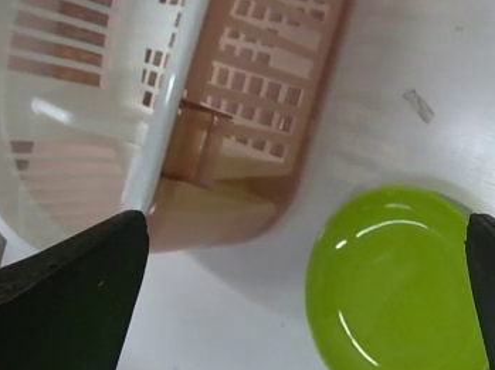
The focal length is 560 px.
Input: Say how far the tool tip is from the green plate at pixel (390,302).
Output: The fingertips are 25.6 centimeters from the green plate at pixel (390,302).
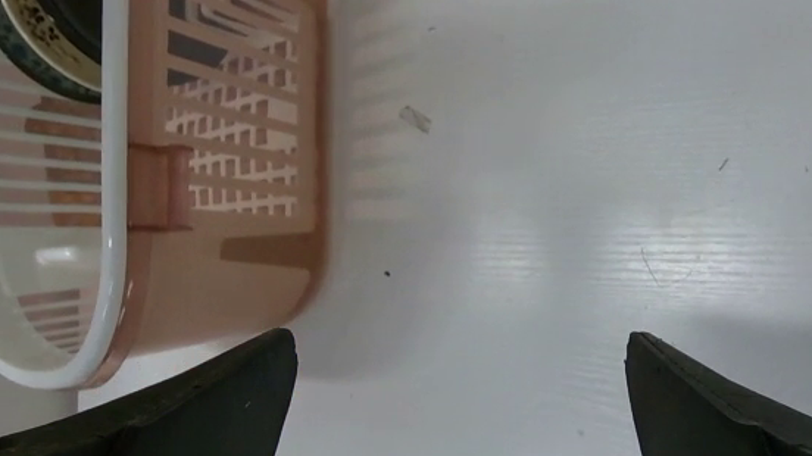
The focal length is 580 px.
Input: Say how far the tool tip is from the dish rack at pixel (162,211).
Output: The fingertips are 22.6 centimeters from the dish rack at pixel (162,211).
